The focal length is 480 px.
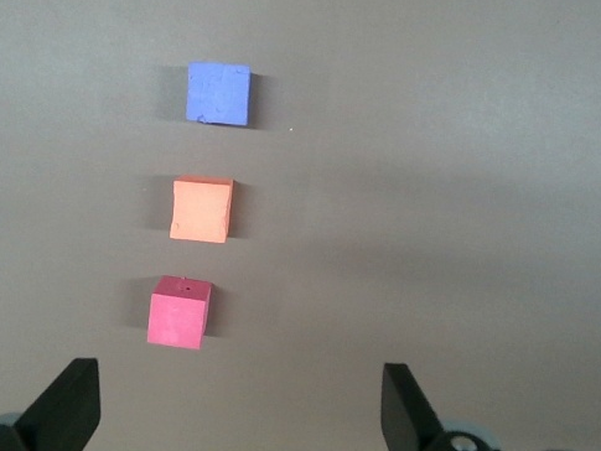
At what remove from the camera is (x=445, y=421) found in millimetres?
646

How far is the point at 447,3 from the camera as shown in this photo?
20.83 inches

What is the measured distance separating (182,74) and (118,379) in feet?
1.261

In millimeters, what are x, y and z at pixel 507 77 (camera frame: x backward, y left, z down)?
(-552, -235, -169)

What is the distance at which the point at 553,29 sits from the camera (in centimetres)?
54.5

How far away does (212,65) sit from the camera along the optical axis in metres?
0.467

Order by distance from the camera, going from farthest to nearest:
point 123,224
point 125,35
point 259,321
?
1. point 259,321
2. point 123,224
3. point 125,35

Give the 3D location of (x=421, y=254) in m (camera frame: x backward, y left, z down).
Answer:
(-0.592, -0.146, 0.035)

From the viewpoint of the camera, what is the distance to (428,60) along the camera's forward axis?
54.1 centimetres

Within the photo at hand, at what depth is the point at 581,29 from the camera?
1.795 feet

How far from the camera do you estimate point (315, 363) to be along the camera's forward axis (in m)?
0.614

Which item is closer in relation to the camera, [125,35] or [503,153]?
[125,35]

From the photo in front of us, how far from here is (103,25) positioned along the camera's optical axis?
505 mm

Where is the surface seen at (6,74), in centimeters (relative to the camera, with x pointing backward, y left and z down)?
(-50.8, 32.8, -16.8)

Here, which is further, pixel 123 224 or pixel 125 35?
pixel 123 224

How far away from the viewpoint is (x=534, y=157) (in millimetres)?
576

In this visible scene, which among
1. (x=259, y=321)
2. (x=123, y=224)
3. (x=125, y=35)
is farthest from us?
(x=259, y=321)

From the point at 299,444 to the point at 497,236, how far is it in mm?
366

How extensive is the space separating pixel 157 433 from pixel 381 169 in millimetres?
439

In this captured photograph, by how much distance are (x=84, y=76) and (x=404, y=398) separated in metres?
0.515

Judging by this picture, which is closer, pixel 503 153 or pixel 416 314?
pixel 503 153

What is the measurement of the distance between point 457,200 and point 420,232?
0.058m

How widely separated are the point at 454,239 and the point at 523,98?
180 millimetres
